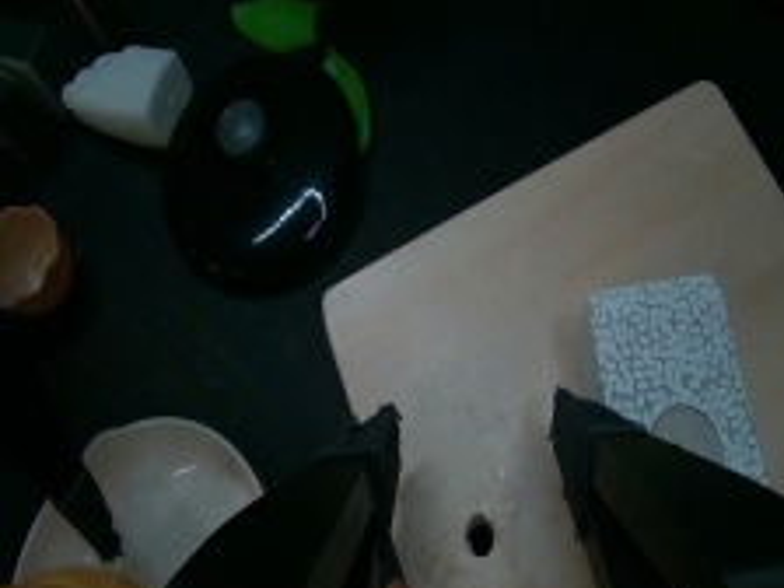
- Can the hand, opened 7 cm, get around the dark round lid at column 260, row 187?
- no
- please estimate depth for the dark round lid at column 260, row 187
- 0.292 m
